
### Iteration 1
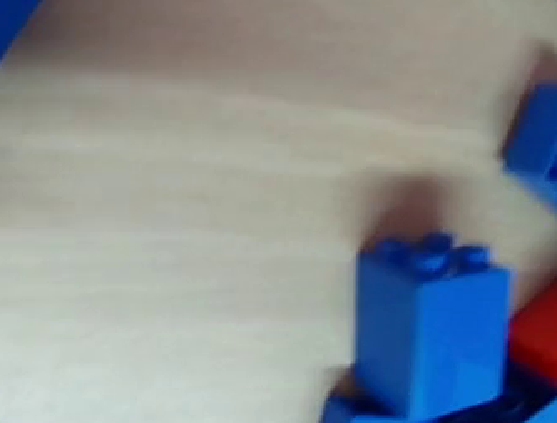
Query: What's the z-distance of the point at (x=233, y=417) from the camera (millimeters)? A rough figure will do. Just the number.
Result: 189
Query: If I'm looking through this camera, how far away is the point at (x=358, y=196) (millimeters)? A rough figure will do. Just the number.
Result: 194
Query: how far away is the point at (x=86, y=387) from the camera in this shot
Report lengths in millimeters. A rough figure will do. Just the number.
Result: 170
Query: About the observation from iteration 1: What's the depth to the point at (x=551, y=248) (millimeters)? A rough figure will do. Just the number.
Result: 231

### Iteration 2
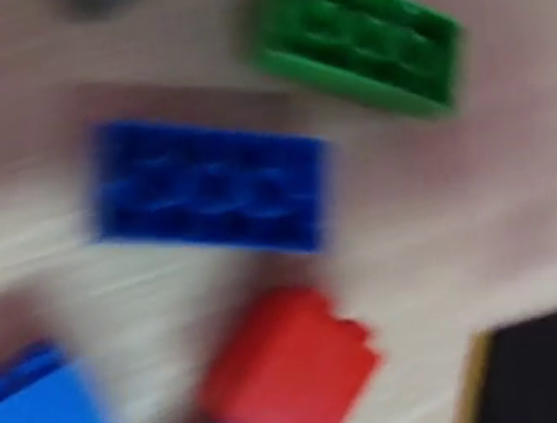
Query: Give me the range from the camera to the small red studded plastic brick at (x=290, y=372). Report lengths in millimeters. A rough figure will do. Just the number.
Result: 183
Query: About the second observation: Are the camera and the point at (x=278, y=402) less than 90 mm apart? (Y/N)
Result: N.

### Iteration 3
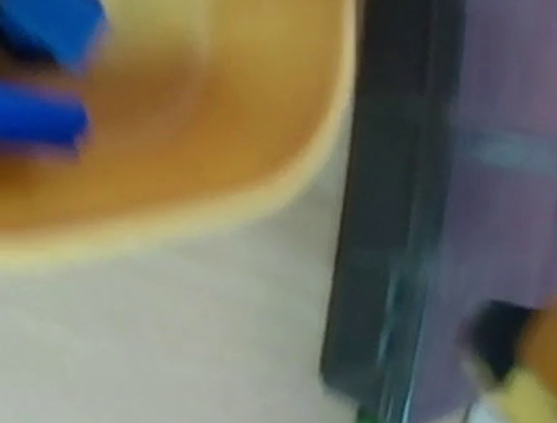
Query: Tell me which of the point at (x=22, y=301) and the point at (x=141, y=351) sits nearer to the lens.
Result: point at (x=22, y=301)

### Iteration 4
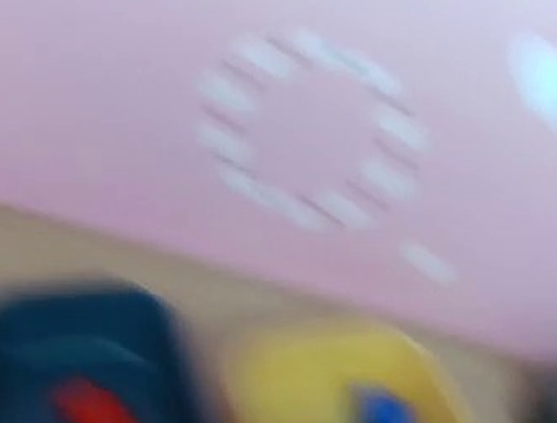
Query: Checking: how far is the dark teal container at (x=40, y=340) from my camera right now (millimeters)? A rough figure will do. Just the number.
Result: 521

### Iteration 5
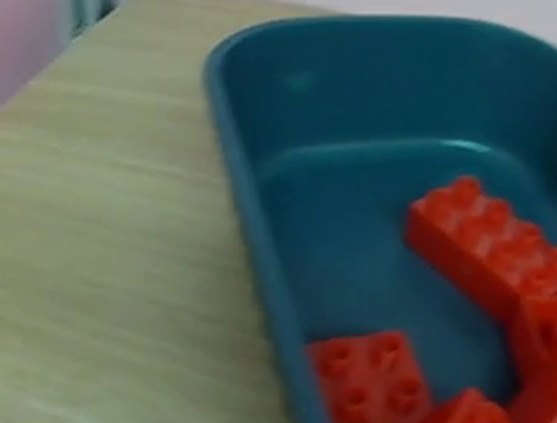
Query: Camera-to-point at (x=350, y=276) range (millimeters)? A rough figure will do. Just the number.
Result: 257
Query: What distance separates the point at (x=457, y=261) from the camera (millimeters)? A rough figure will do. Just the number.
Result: 252
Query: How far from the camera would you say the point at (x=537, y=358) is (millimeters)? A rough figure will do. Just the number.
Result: 206
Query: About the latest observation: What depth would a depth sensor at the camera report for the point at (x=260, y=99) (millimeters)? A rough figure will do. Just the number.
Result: 288
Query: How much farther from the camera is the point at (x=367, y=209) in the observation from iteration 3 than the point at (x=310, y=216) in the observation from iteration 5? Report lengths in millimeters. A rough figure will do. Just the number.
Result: 50
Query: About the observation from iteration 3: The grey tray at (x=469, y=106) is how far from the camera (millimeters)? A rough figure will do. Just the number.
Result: 304
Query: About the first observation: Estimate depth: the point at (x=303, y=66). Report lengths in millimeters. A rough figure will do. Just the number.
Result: 181
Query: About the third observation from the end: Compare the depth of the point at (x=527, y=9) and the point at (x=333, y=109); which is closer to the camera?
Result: point at (x=333, y=109)
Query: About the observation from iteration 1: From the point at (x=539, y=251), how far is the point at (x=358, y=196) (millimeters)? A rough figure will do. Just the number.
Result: 77
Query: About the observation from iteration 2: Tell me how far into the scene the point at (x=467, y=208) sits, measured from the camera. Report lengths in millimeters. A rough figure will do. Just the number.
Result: 242
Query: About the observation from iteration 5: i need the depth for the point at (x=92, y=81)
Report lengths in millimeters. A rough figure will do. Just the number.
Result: 371
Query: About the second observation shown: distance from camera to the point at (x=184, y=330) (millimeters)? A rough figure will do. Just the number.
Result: 204
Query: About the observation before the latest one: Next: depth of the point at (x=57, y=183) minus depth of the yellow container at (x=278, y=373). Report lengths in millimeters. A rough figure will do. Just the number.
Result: 117
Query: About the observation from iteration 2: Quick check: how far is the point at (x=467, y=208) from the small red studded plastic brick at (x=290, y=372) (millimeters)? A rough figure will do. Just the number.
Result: 98
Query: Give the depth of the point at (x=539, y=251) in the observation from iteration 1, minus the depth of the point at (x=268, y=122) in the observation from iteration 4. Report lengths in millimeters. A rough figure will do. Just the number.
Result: -354
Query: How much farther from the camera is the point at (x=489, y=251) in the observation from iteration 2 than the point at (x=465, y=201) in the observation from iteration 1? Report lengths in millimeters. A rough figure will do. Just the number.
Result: 35
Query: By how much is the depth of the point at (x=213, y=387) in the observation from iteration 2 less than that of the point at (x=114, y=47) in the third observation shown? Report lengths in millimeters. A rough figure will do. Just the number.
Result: 35
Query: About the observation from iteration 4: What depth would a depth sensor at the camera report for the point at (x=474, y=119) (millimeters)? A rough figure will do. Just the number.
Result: 550
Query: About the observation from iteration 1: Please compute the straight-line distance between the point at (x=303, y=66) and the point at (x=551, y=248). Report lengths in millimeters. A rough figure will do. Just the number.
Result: 112
